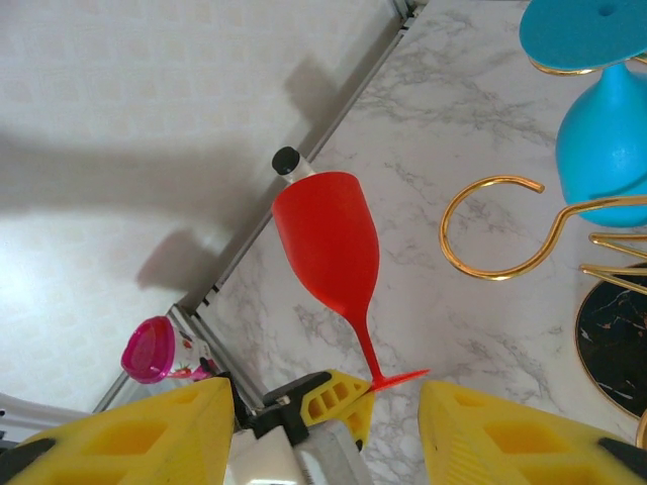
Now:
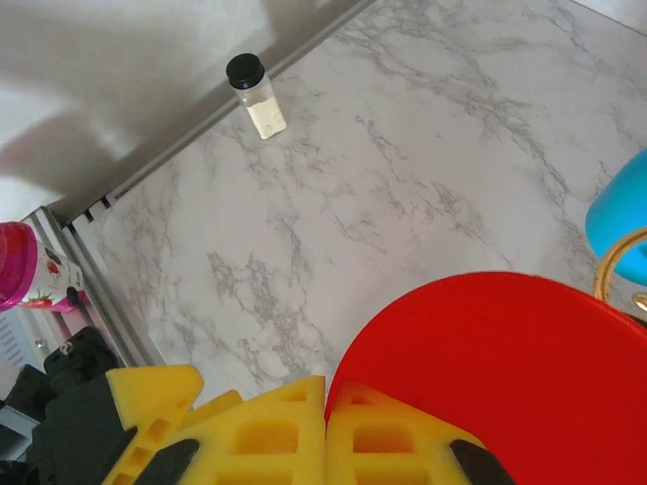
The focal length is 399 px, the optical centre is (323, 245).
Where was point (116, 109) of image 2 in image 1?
[208, 217]
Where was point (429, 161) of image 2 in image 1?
[453, 179]
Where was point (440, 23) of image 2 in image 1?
[436, 65]
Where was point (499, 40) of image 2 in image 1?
[491, 59]
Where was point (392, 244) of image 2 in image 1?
[437, 258]
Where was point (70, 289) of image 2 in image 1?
[201, 359]
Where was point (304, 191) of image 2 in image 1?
hidden
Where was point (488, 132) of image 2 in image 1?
[499, 138]
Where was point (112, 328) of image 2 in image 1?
[236, 384]
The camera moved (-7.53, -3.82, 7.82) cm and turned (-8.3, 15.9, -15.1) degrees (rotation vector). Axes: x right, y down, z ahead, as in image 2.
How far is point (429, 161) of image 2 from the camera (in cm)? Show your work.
Same point in image 1: (453, 179)
Lens distortion: small
With the camera's turn undone = (453, 179) rotated by (8.3, -15.9, 15.1) degrees = (361, 145)
Shift in x = 361 − 429 = -68 px
Pixels from centre = 361 − 323 = 38 px
Depth = (focal length × move right − pixels from centre × move ahead) / shift = (399 × (-7.53) − 38 × 7.82) / (-68) = (-3004.47 − 297.16) / (-68) = -3301.63 / (-68) = 48.6 cm
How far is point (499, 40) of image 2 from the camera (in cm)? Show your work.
Same point in image 1: (491, 59)
Lens distortion: small
With the camera's turn undone = (491, 59) rotated by (8.3, -15.9, 15.1) degrees = (428, 41)
Shift in x = 428 − 499 = -71 px
Pixels from centre = 428 − 323 = 105 px
Depth = (focal length × move right − pixels from centre × move ahead) / shift = (399 × (-7.53) − 105 × 7.82) / (-71) = (-3004.47 − 821.1) / (-71) = -3825.57 / (-71) = 53.9 cm
